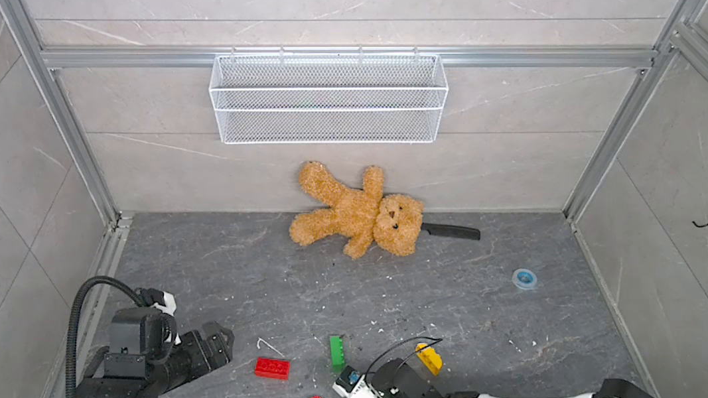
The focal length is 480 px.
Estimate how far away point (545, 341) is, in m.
1.004
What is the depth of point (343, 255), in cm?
113.8
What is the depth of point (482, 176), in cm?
118.9
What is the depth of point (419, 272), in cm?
111.7
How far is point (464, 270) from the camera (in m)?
1.123
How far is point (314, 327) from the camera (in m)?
1.024
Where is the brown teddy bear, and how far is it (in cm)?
(365, 215), 113.4 cm
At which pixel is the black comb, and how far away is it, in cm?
(455, 231), 119.6 cm
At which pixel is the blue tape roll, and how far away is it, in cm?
(524, 279), 110.3 cm
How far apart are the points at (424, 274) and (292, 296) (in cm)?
30.7
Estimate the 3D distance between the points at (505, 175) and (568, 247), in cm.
23.2
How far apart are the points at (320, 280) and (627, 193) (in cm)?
70.7
